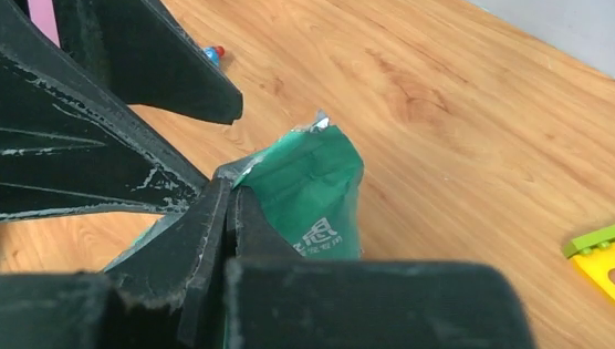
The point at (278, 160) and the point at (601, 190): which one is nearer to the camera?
the point at (278, 160)
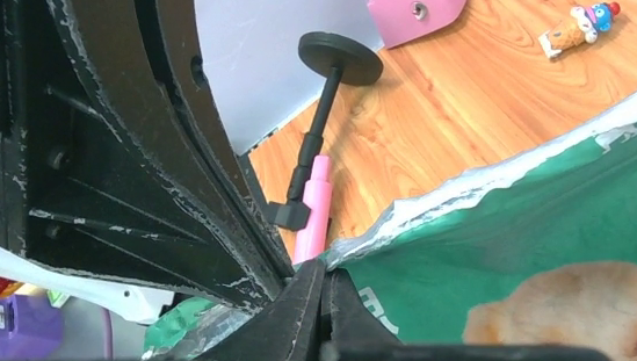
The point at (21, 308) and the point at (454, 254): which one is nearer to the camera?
the point at (454, 254)
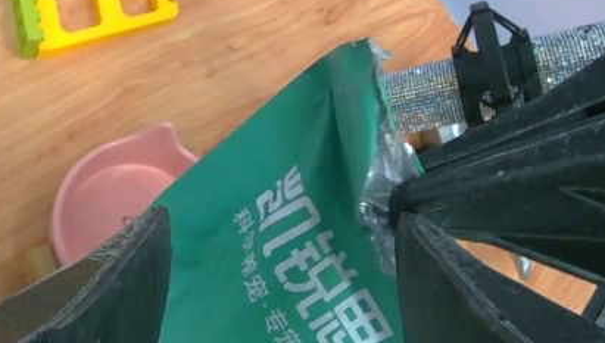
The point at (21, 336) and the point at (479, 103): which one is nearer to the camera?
the point at (21, 336)
